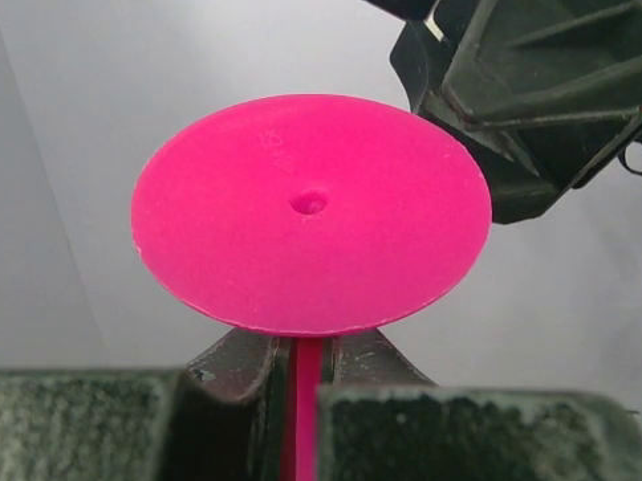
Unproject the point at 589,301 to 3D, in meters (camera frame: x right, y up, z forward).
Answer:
(0.341, -0.077, 0.644)

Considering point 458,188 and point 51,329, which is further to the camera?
point 51,329

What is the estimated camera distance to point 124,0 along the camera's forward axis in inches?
24.49

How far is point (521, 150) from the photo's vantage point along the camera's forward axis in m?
0.19

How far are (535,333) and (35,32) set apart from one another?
754 mm

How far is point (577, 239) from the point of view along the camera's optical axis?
0.61 meters

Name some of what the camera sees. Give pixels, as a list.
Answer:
- pink wine glass (311, 215)

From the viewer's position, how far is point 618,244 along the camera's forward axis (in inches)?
23.83

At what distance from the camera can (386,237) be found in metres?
0.10

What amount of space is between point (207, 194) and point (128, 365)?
83.9 cm

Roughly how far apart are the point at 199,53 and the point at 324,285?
1.975 ft

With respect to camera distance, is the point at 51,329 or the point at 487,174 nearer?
the point at 487,174

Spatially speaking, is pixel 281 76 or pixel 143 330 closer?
pixel 281 76

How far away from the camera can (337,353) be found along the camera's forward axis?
3.60 inches

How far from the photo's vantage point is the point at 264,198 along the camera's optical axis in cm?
11.0

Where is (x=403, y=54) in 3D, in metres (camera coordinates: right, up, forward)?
(0.037, 0.083, 0.228)

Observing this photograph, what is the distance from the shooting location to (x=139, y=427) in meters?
0.04
